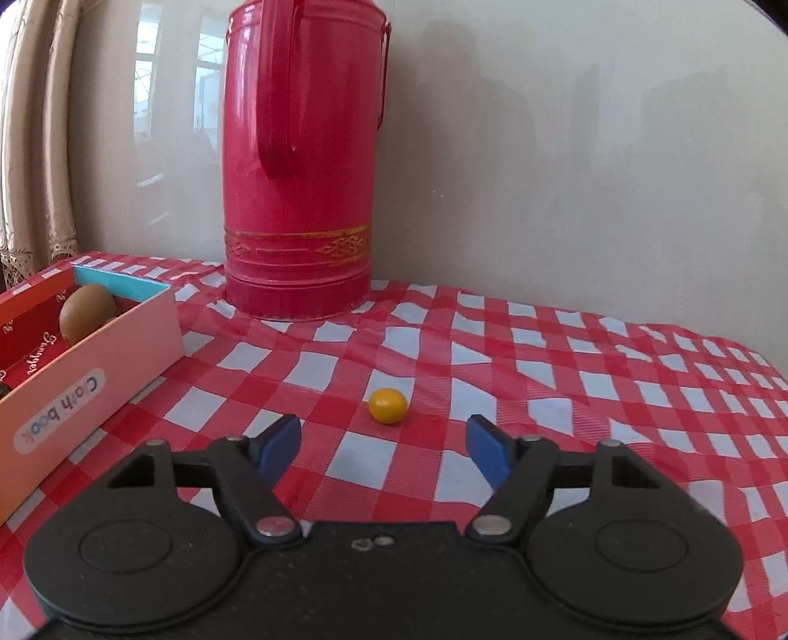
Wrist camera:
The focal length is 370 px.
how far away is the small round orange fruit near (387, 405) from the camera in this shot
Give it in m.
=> 0.204 m
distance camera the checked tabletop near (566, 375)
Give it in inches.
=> 10.3 in
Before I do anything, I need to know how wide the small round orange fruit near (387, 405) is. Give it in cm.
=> 2.2 cm
